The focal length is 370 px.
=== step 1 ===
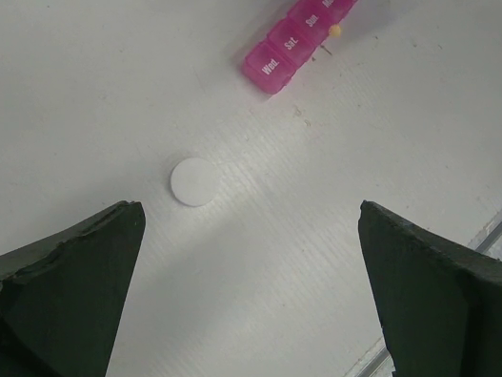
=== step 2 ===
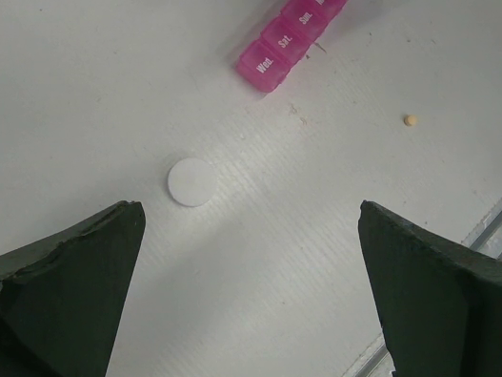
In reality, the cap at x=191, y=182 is 4 cm wide.
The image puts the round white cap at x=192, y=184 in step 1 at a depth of 30 cm.
